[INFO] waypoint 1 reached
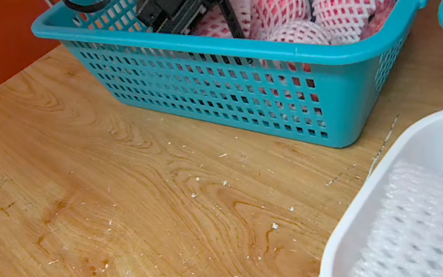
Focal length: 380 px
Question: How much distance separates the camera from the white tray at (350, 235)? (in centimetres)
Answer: 17.7 centimeters

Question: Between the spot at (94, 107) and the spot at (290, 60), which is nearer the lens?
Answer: the spot at (290, 60)

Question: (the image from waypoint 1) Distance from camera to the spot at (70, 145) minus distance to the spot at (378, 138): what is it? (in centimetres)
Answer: 12.7 centimeters

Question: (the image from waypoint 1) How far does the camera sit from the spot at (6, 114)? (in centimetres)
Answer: 53.6 centimeters

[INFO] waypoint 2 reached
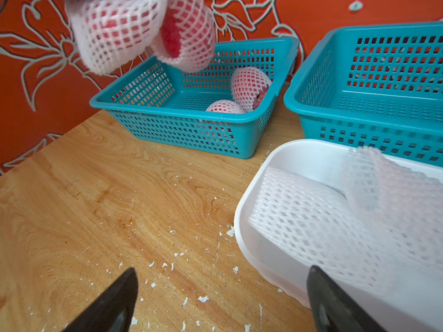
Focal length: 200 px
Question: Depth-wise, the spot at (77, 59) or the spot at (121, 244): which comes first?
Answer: the spot at (121, 244)

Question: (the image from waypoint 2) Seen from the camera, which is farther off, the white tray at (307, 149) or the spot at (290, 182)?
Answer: the white tray at (307, 149)

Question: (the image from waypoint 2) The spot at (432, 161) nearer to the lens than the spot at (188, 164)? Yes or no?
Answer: yes

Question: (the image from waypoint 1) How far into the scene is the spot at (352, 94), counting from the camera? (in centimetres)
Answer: 25.8 centimeters

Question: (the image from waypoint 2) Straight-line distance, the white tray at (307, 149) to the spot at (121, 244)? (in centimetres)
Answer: 28.3 centimeters

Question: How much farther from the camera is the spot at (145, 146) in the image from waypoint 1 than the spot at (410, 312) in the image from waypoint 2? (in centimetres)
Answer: 21.9 centimeters

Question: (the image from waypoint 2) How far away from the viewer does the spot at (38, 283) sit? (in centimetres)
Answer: 26.9 centimeters

